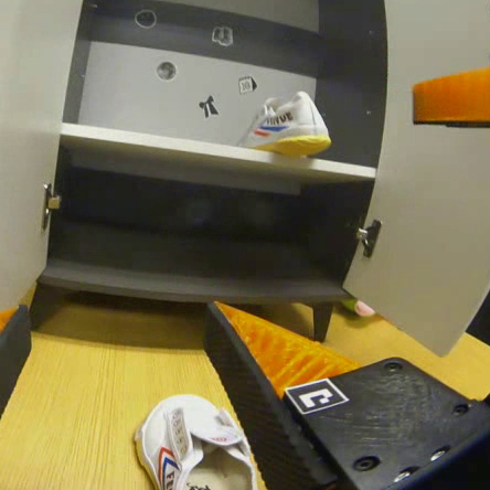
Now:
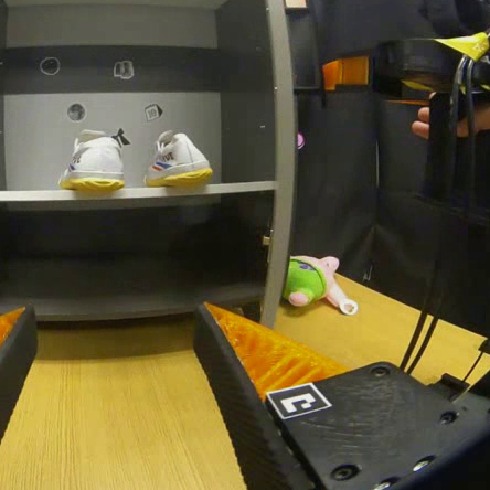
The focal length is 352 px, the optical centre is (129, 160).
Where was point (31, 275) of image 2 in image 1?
[90, 237]
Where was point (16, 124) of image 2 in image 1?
[99, 72]
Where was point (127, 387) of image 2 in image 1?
[176, 382]
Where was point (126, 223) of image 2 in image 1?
[202, 196]
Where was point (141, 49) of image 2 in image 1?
[243, 18]
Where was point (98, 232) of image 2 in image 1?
[167, 204]
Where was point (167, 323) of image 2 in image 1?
hidden
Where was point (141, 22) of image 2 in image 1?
out of view
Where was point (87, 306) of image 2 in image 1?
[153, 279]
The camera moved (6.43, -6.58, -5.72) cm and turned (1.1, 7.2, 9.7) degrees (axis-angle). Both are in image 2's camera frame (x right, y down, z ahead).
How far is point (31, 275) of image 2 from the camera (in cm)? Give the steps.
In image 1: (90, 237)
Lens distortion: too large to triangulate
Depth by eye ~ 54.8 cm
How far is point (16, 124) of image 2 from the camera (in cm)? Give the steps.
In image 1: (99, 72)
Lens distortion: too large to triangulate
Depth by eye ~ 66.9 cm
